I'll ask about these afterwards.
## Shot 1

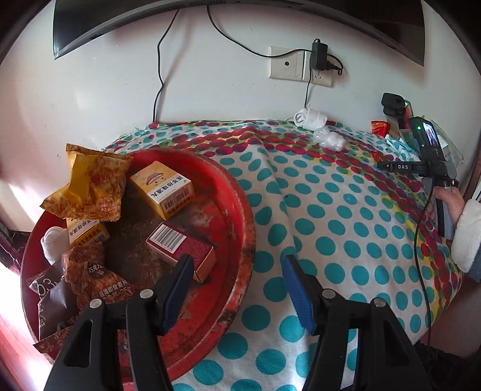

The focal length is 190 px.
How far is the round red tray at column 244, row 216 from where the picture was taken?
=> 0.167 m
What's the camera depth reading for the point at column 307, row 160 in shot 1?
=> 0.308 m
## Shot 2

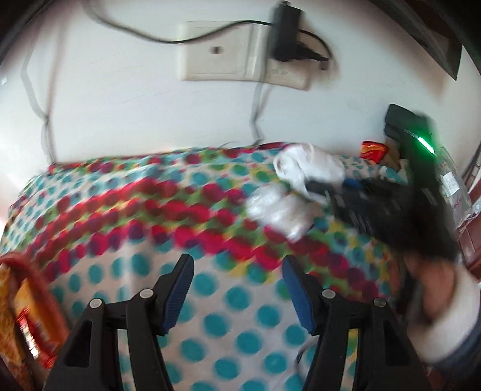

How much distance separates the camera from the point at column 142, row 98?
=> 0.199 m
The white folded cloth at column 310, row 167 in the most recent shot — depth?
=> 0.192 m
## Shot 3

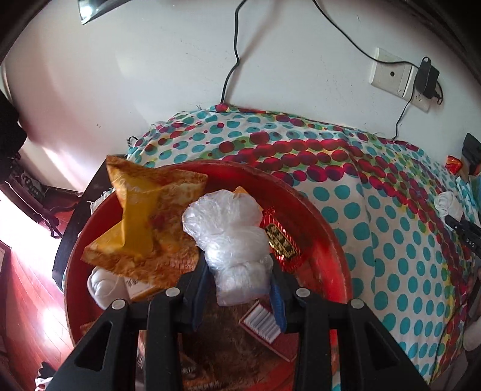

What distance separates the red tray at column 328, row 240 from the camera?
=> 0.165 m
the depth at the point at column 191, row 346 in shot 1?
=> 0.118 m
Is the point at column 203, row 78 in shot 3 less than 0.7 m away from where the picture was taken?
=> yes
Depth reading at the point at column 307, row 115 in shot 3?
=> 0.335 m
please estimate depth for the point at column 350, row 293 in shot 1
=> 0.146 m
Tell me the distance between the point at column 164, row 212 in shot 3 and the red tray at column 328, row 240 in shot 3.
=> 0.158 m
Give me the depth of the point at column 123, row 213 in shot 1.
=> 0.220 m
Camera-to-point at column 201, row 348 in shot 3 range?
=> 0.145 m
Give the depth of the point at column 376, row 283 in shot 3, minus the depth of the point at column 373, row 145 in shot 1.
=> -0.221 m
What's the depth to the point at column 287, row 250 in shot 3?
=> 0.149 m
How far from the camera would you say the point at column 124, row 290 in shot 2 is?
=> 0.145 m
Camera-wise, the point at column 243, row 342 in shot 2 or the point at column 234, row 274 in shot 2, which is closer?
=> the point at column 243, row 342 in shot 2
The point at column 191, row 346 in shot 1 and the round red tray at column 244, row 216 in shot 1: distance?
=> 0.125 m
